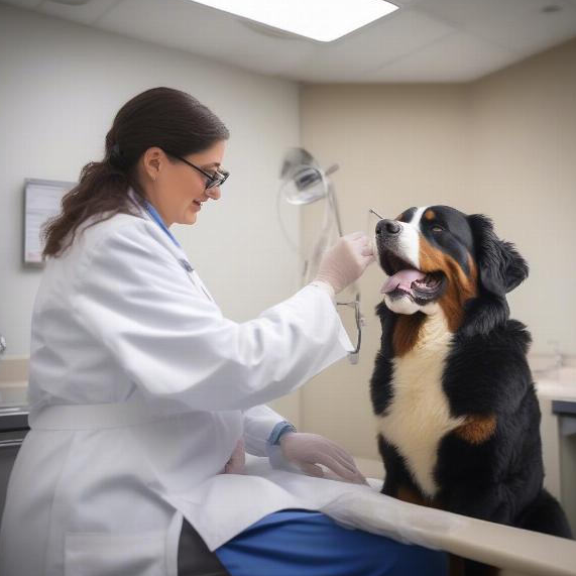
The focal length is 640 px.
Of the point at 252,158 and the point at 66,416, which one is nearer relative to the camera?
the point at 66,416

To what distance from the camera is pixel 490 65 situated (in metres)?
2.86

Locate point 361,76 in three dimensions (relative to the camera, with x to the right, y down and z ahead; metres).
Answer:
(0.36, -1.03, 3.10)

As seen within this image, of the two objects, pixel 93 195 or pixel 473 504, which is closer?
pixel 473 504

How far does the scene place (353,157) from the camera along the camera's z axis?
9.33ft

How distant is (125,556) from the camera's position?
96 cm

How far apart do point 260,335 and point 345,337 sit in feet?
0.60

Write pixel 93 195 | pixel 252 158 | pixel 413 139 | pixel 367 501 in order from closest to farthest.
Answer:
1. pixel 367 501
2. pixel 93 195
3. pixel 413 139
4. pixel 252 158

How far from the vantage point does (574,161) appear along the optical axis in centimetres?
271

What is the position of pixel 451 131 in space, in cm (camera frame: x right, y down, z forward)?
(68, -65, 266)

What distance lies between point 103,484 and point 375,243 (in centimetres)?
62

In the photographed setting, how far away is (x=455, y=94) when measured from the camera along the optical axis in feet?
9.13

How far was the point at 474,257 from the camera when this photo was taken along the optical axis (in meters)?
1.12

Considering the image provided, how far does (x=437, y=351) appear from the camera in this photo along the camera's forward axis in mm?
1114

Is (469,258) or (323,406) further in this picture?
(323,406)

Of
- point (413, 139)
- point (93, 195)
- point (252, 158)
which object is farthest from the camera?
point (252, 158)

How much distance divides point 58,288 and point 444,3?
1983mm

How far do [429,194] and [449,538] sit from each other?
1879 mm

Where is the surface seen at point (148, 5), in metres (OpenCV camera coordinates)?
(-0.55, -1.12, 2.55)

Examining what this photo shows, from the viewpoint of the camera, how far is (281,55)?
300 centimetres

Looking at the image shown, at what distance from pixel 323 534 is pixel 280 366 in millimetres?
264

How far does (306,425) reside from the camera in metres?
3.19

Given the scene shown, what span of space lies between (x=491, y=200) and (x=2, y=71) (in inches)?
80.4
